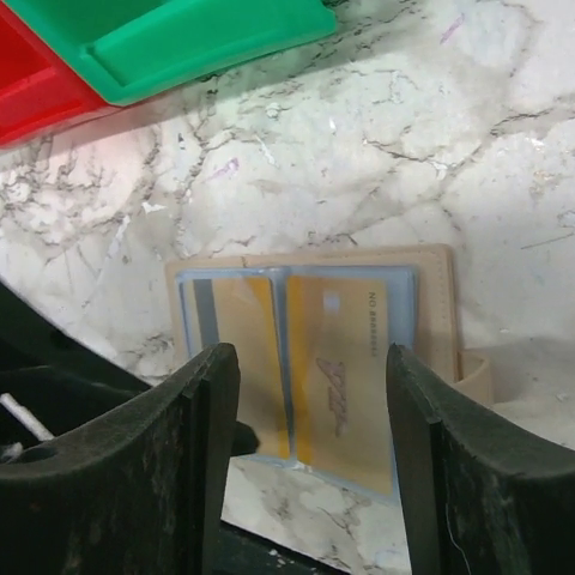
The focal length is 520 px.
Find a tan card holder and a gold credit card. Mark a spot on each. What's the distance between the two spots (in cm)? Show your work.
Tan card holder: pixel (461, 368), depth ≈ 19.6 cm
Gold credit card: pixel (338, 318), depth ≈ 22.1 cm
Offset across the image ≈ 4.9 cm
Depth offset = 22.1 − 19.6 = 2.5 cm
Distance = √(offset across the image² + depth offset²) = √(4.9² + 2.5²) = 5.5 cm
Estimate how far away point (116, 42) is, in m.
0.203
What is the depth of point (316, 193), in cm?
22.0
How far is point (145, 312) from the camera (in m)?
0.300
